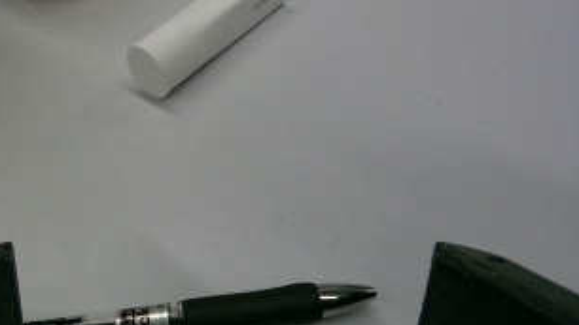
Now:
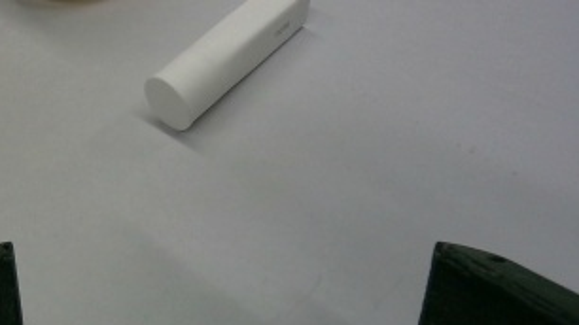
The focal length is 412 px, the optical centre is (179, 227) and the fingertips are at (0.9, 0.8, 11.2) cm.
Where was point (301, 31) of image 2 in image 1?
[282, 7]
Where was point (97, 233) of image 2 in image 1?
[78, 188]
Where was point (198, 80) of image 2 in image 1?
[175, 48]
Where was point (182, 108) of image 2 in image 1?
[160, 76]
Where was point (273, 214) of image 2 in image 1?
[242, 167]
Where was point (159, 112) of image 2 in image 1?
[142, 82]
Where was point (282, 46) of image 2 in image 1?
[264, 20]
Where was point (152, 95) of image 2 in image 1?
[133, 64]
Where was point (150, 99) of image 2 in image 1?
[132, 68]
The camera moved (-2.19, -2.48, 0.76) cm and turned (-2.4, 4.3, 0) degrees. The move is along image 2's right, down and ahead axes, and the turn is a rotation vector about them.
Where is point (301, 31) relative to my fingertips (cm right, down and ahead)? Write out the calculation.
In image 1: (282, 7)
Lens distortion: small
With the camera's turn undone = (282, 7) rotated by (2.4, -4.3, 0) degrees = (252, -12)
Shift in x = 252 - 301 = -49 px
Pixels from centre = 252 - 179 = 73 px
Depth = (focal length * move right - pixels from centre * move ahead) / shift = (412 * (-2.19) - 73 * 0.76) / (-49) = (-902.28 - 55.48) / (-49) = -957.76 / (-49) = 19.5 cm
Right of the camera ≈ 5.8 cm
Down from the camera ≈ -9.5 cm
Offset = (right, down, depth) - fingertips = (5.8, -9.5, 19.5) - (0.9, 0.8, 11.2) = (4.9, -10.3, 8.3) cm
Between the fingers? no
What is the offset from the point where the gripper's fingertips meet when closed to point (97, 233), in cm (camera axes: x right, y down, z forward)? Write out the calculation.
In image 1: (78, 188)
Lens distortion: small
With the camera's turn undone = (78, 188) rotated by (2.4, -4.3, 0) degrees = (44, 169)
Shift in y = 169 - 233 = -64 px
Pixels from centre = 169 - 227 = -58 px
Depth = (focal length * move down - pixels from centre * move ahead) / shift = (412 * (-2.48) - (-58) * 0.76) / (-64) = (-1021.76 - (-44.08)) / (-64) = -977.68 / (-64) = 15.3 cm
Right of the camera = (x - centre x) * depth / focal length = (97 - 179) * 15.3 / 412 = -3.0 cm
Down from the camera = (y - centre y) * depth / focal length = (233 - 227) * 15.3 / 412 = 0.2 cm
Offset = (right, down, depth) - fingertips = (-3.0, 0.2, 15.3) - (0.9, 0.8, 11.2) = (-3.9, -0.6, 4.1) cm
Between the fingers? no
